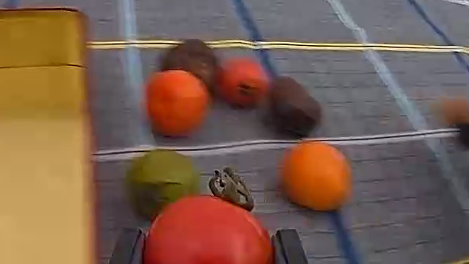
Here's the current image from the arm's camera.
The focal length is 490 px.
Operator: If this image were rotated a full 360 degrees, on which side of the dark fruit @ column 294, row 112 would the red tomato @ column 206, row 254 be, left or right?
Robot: left
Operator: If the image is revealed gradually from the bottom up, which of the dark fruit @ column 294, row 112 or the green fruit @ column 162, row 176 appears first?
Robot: the green fruit
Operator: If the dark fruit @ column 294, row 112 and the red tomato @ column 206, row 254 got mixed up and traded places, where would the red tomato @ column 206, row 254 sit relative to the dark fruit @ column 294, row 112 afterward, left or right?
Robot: right
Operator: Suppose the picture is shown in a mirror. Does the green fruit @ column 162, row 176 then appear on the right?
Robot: yes
